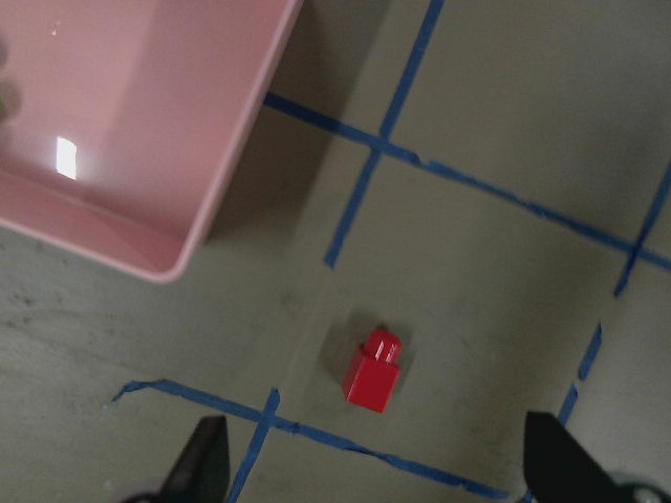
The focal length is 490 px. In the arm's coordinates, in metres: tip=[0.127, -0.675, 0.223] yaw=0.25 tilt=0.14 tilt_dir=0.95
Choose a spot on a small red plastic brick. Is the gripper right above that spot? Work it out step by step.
Small red plastic brick: at (373, 372)
Spot straight below the gripper: (323, 318)
Error right in the picture ≈ 0.035 m
Error up in the picture ≈ -0.038 m
Picture right, in the arm's axes = (cos(yaw), sin(yaw)) = (cos(0.25), sin(0.25)) = (0.969, 0.247)
Picture up, in the arm's axes = (-sin(yaw), cos(yaw)) = (-0.247, 0.969)
Move = error right × picture right + error up × picture up = 0.035 × (0.969, 0.247) + (-0.038) × (-0.247, 0.969) = (0.043, -0.028) m
Target = tip + move = (0.127, -0.675) + (0.043, -0.028) = (0.170, -0.703) m
Distance to move = √(0.043² + (-0.028)²) = 0.051 m
Lined up (within 0.02 m)? 0.051 ≥ 0.02, so no
